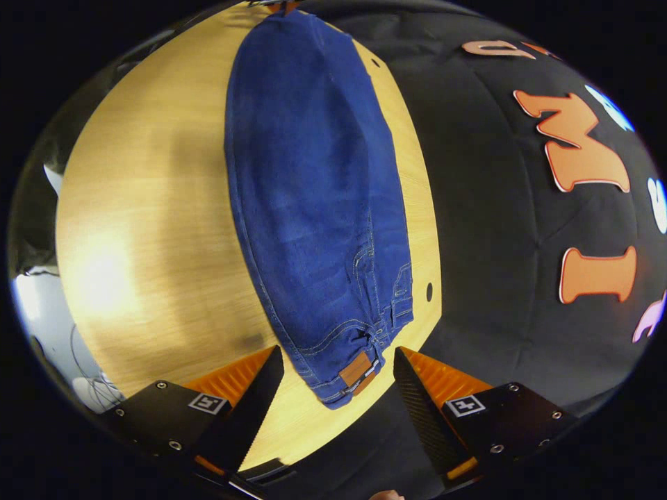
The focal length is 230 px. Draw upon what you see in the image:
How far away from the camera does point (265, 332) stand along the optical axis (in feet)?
0.533

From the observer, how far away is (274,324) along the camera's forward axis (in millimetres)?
166

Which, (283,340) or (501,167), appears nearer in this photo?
(283,340)

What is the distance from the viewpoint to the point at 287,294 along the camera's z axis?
0.168m

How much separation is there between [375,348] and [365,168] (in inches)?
9.18

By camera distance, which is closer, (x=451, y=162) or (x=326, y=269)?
(x=326, y=269)

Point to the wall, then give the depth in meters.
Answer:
(501, 229), 0.442 meters

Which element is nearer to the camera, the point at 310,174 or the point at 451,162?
the point at 310,174

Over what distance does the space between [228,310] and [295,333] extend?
0.059 meters

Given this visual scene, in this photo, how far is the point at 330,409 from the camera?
193mm

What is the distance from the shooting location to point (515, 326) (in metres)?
0.421

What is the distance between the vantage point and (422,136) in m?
0.549

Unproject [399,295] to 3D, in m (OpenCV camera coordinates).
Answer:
(0.103, 0.080, 0.329)

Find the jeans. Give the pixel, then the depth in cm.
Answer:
[314, 208], 19.3 cm

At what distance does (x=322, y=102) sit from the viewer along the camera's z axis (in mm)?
207

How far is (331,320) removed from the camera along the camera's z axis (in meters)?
0.193

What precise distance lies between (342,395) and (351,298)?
5.03 inches

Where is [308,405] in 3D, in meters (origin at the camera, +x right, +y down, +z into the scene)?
(-0.028, 0.195, 0.188)
